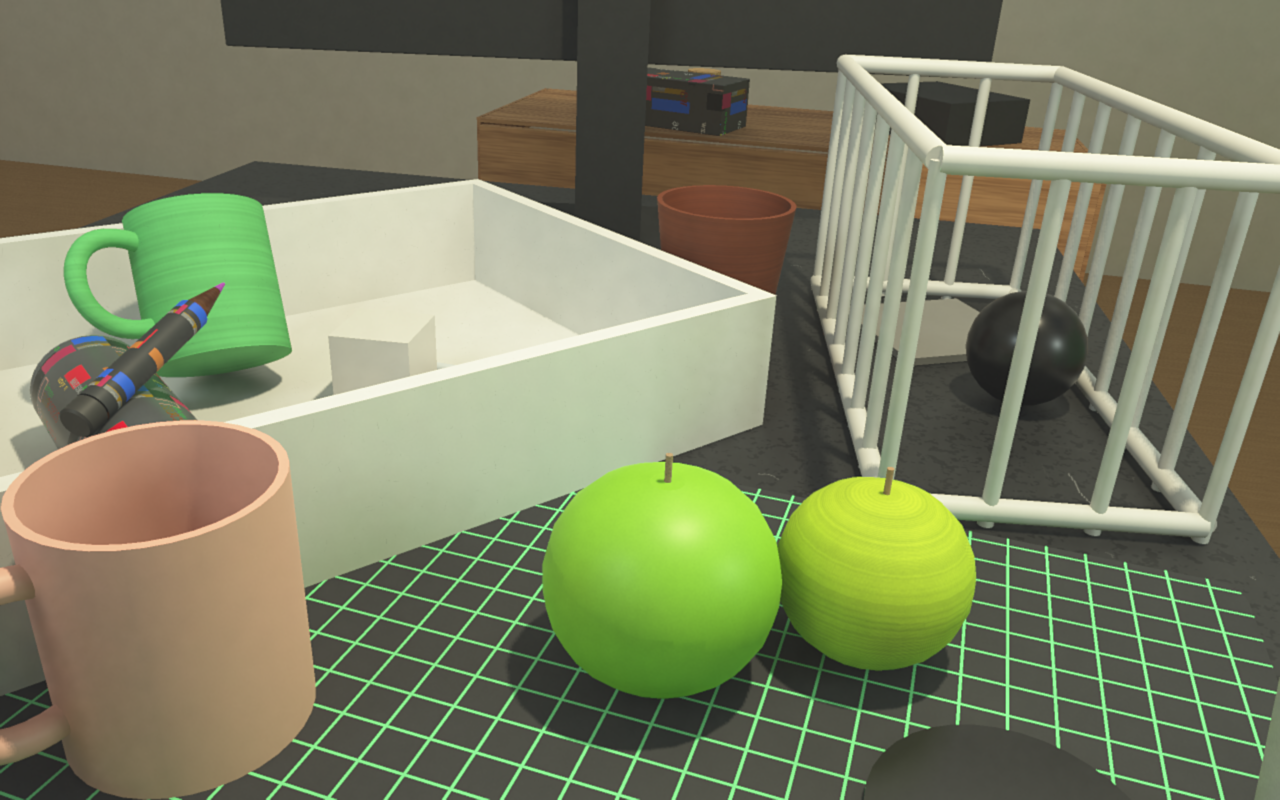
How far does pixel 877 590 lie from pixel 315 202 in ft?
1.540

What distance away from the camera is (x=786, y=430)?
0.552 m

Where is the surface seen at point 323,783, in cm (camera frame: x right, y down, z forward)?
(-9.8, 11.9, 31.2)

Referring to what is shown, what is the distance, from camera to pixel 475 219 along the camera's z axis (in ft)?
2.384

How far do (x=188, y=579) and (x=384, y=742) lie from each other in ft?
0.297

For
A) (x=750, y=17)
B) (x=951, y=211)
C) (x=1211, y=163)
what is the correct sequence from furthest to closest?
(x=951, y=211) > (x=750, y=17) > (x=1211, y=163)

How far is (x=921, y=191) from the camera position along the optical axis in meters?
1.238

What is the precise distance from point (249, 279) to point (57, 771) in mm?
281

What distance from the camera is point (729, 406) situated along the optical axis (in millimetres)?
532

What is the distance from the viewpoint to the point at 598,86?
0.789 m

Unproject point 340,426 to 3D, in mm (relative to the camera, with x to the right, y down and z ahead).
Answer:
(-115, 10, 387)

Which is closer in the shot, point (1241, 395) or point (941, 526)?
point (941, 526)

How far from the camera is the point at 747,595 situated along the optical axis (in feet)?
1.056

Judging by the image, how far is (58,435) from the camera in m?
0.435

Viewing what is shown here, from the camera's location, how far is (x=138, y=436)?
1.082 ft

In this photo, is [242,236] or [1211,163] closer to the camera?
[1211,163]

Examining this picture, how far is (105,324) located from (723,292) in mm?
313
